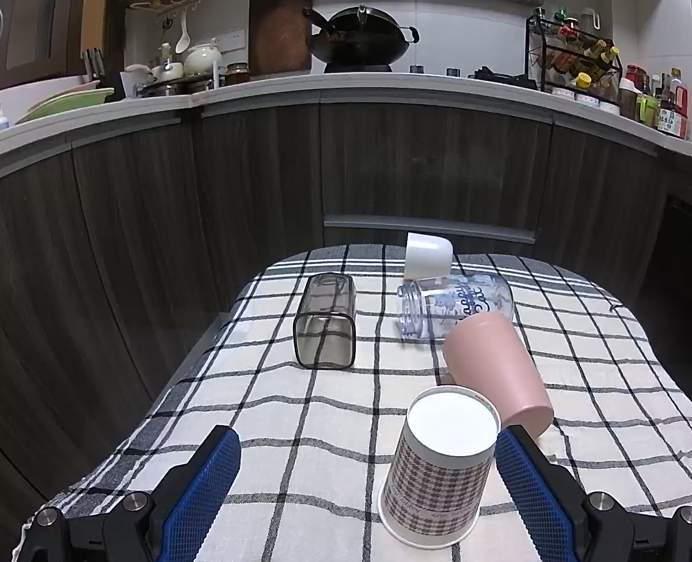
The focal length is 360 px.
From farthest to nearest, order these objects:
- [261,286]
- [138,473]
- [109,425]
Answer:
[109,425] → [261,286] → [138,473]

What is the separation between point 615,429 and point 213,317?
115.5cm

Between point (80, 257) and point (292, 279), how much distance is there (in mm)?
455

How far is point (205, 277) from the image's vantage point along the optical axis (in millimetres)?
1083

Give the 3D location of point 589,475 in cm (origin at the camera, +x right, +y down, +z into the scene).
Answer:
(20.1, 15.3, 20.8)

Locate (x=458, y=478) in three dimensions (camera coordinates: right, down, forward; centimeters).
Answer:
(5.8, 10.1, 15.5)

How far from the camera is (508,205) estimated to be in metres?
0.87

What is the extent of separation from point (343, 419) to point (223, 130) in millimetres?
892

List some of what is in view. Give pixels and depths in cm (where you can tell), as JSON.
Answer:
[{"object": "table", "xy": [631, 404], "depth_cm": 27.0}, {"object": "clear bottle", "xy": [456, 303]}, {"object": "smoky square cup", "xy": [326, 320], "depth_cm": 32.0}, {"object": "pink cup", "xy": [499, 375], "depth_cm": 25.0}, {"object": "houndstooth paper cup", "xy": [438, 470], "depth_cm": 15.5}, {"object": "white cup", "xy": [427, 257], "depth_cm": 47.3}]

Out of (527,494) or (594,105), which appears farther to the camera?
(594,105)

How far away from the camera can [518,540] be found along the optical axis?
0.561 ft

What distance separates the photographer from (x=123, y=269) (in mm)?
701

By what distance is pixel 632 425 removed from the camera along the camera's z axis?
9.65 inches

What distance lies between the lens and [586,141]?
2.401ft

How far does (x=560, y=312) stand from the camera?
1.432 feet

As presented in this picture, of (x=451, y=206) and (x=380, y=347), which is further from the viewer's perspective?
(x=451, y=206)

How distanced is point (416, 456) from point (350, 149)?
837mm

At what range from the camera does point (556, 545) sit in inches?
2.04
